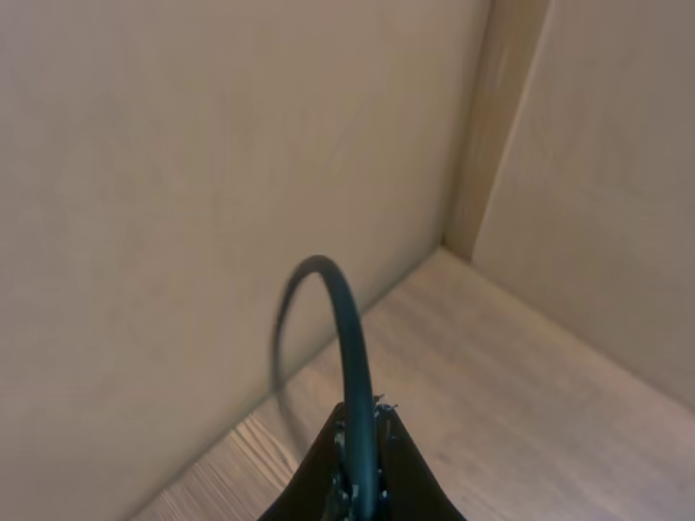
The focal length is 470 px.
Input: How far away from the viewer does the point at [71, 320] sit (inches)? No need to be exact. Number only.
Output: 13
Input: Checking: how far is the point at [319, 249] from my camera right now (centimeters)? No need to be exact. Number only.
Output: 53
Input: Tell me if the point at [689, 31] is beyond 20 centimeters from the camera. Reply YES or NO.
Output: YES
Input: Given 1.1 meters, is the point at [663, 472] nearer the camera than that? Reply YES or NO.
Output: YES
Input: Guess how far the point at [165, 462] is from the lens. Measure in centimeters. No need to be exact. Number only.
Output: 54
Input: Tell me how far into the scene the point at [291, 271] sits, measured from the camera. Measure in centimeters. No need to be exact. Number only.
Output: 51
